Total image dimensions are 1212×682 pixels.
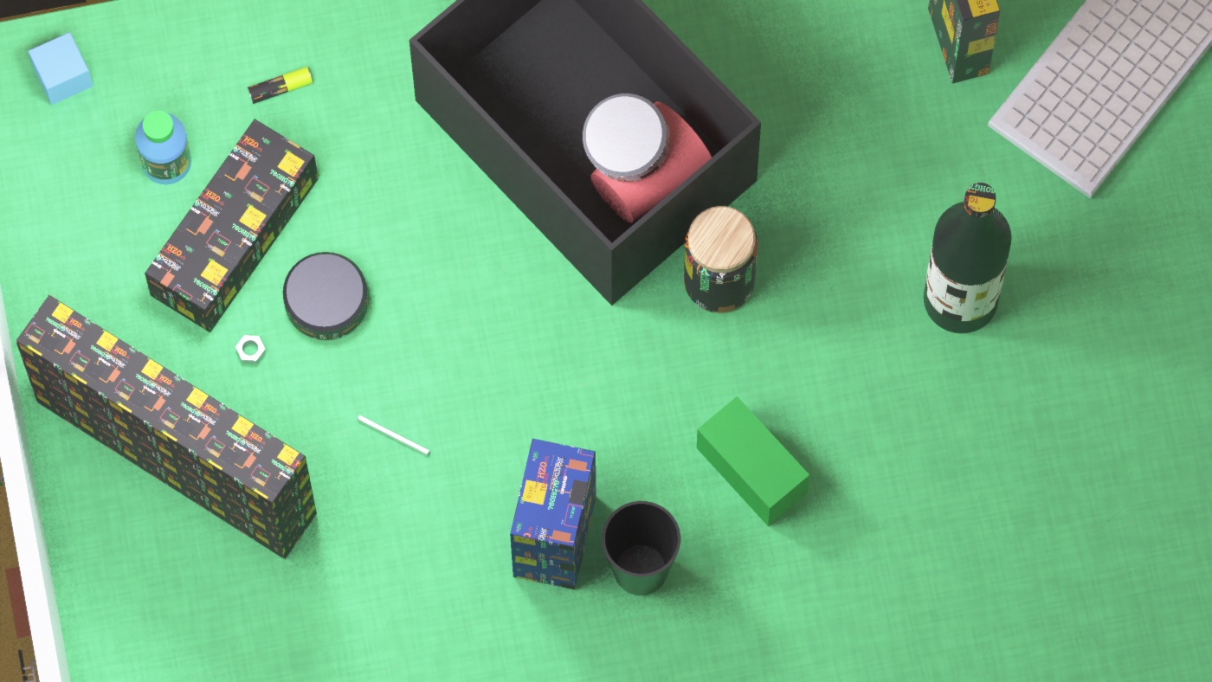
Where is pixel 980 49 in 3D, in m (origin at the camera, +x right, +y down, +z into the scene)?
(0.379, -0.295, 5.270)

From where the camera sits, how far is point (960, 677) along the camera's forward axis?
5147 mm

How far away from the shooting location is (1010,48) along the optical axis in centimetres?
535.6

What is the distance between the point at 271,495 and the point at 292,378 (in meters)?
0.270

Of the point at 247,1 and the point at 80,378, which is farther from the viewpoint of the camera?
the point at 247,1

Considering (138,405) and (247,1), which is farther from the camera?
(247,1)

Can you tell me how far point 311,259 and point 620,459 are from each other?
372 mm

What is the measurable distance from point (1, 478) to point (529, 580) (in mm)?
982

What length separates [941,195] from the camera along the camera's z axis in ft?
17.406

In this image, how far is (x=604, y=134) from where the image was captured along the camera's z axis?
5.199 m

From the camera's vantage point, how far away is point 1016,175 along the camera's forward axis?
17.428 feet

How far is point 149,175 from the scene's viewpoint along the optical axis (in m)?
5.300

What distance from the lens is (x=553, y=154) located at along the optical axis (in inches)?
209.33

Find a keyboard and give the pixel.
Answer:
(1104,84)

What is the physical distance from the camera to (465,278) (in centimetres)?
527.9

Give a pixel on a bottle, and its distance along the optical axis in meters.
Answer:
(163, 148), 5.232 meters

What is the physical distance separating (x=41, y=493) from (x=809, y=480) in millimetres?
770

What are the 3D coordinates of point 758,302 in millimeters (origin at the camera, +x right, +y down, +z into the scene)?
(155, -39, 5270)
